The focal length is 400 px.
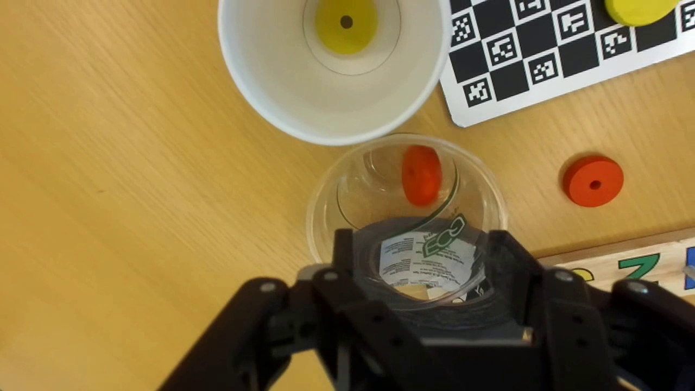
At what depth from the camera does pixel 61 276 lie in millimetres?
369

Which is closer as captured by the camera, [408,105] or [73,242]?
[408,105]

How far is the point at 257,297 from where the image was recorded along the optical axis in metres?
0.11

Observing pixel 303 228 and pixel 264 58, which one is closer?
pixel 264 58

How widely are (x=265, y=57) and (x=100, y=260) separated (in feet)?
0.90

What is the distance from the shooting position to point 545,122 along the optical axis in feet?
0.88

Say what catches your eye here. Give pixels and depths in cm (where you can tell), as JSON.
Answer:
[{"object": "orange circle", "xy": [422, 174], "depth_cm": 25.2}, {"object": "yellow circle", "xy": [333, 30], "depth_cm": 24.1}, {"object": "transparent cup", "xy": [326, 201]}]

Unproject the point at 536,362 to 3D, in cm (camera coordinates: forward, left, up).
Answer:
(9.0, -4.2, -3.7)

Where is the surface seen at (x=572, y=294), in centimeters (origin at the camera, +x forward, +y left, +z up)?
(11.3, -6.3, -2.7)

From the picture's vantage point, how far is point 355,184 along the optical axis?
0.30 m

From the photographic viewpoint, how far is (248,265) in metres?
0.34

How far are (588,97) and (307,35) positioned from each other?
0.19 m

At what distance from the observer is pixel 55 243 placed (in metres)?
0.35

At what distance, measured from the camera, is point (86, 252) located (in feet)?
1.16

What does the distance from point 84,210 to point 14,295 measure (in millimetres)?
140

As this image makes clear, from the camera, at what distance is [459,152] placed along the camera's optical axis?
279 millimetres

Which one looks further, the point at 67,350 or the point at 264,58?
the point at 67,350

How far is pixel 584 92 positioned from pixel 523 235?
0.11 m
